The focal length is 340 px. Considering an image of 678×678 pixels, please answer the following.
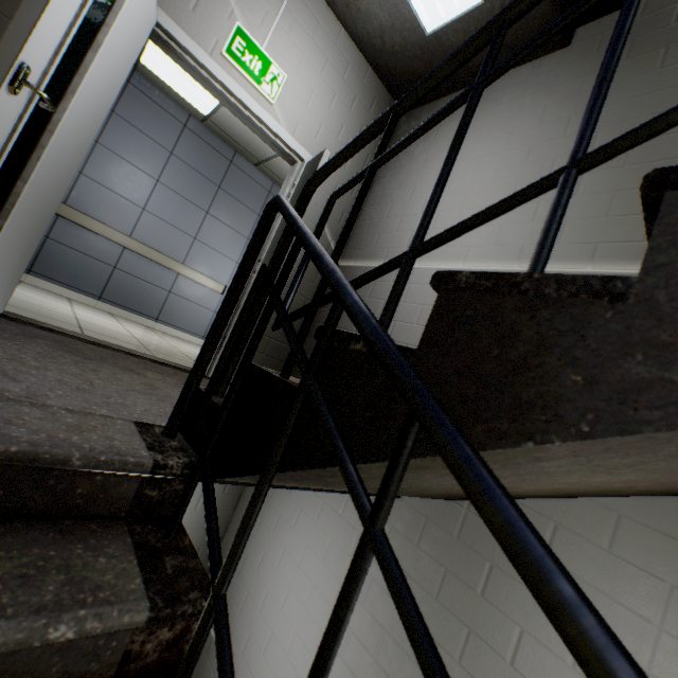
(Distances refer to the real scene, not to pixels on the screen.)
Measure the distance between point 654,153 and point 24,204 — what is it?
3344mm

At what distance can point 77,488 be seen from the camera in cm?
87

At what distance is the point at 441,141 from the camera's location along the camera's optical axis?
3.15 m

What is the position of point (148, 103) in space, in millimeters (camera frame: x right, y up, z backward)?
(-2756, 3417, -4914)

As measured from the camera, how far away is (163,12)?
2219mm

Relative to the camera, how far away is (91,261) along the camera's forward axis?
15.8 feet

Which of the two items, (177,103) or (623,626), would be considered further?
(177,103)

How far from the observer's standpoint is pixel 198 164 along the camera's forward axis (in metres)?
5.48

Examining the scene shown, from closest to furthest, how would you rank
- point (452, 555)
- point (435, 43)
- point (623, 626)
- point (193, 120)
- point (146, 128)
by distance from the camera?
point (623, 626) < point (452, 555) < point (435, 43) < point (146, 128) < point (193, 120)

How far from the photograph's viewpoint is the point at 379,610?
2025mm

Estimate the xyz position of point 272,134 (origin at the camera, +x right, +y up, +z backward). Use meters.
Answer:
(-0.56, 1.74, -2.88)

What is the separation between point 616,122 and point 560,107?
0.45m

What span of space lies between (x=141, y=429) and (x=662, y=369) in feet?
4.31

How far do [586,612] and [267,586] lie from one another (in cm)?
300

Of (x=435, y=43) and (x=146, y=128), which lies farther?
(x=146, y=128)

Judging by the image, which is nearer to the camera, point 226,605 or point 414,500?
point 226,605

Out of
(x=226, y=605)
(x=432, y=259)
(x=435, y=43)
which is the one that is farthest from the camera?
(x=435, y=43)

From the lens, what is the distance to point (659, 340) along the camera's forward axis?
1.40ft

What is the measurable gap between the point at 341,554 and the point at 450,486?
1.59 m

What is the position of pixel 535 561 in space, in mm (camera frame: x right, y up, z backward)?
(216, -245, -372)

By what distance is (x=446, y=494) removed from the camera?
1.49 m

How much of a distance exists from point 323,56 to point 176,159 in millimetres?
3292

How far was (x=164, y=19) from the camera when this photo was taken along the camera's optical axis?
2230 millimetres
